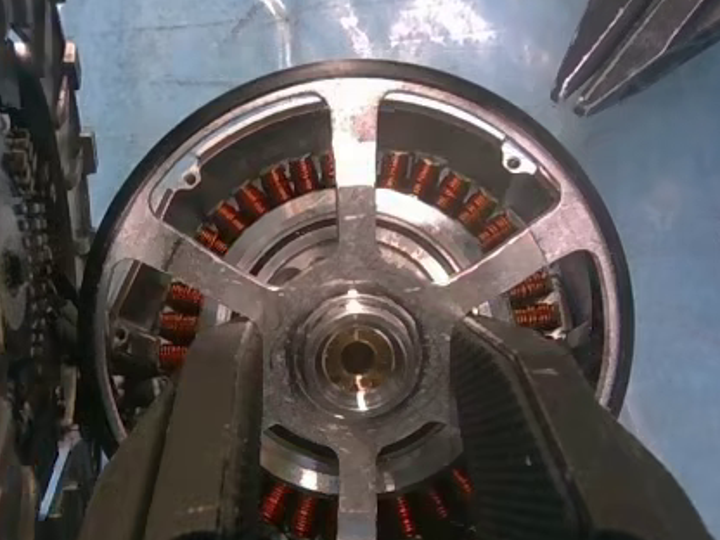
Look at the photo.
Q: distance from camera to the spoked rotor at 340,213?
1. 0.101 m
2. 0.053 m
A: 1
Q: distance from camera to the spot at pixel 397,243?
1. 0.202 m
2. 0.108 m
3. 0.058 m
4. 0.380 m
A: 2
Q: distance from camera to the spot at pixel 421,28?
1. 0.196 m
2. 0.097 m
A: 1
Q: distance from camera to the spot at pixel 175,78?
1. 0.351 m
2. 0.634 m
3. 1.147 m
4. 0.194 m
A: 4
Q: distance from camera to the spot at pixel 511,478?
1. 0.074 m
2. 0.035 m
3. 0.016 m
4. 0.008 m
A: 1
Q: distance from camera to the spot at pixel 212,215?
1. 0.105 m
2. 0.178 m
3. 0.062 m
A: 1
